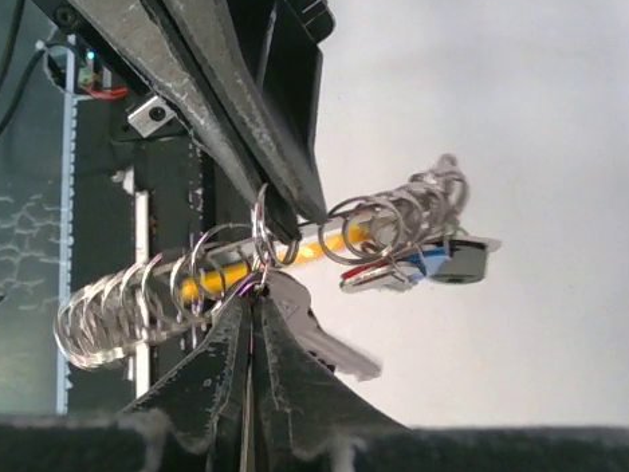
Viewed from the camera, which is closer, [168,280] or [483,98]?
[168,280]

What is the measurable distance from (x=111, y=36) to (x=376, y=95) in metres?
0.358

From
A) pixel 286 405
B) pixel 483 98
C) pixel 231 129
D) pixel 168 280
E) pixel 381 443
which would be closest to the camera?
pixel 381 443

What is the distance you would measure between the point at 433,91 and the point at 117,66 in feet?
1.075

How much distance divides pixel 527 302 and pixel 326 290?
0.146m

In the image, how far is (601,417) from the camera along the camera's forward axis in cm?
41.0

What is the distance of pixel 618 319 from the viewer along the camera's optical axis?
42.2cm

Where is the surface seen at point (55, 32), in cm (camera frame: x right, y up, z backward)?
(-24.7, 19.4, -52.7)

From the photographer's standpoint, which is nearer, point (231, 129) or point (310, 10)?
point (231, 129)

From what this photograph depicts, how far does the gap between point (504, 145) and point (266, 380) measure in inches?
16.05

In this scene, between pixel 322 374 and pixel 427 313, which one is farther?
pixel 427 313

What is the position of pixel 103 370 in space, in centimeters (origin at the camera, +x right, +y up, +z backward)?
(-17.1, -10.9, -45.1)

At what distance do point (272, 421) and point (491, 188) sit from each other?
1.339 ft

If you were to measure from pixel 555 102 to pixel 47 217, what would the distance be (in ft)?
1.402

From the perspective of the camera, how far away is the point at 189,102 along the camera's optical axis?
13.7 cm

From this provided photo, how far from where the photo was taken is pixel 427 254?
17.1cm

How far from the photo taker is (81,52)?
0.518m

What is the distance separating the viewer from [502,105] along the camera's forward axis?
1.528ft

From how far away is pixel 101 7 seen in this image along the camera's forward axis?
0.141 m

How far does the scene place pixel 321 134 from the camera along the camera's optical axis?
47.8 cm

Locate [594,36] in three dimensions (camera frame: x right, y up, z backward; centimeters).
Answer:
(21.5, 15.4, -46.9)

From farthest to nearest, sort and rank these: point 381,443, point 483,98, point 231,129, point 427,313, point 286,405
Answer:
1. point 483,98
2. point 427,313
3. point 231,129
4. point 286,405
5. point 381,443

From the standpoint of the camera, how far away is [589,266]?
17.03 inches
